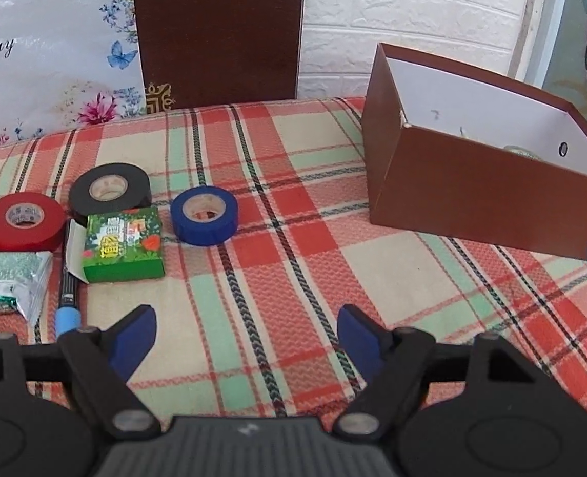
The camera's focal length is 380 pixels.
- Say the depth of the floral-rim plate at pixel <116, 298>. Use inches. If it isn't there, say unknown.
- unknown
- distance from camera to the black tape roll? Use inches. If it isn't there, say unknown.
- 11.9 in
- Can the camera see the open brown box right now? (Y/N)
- Y
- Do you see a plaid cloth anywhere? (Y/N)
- Y
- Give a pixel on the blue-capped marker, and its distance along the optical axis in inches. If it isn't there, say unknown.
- <67, 301>, 8.8 in
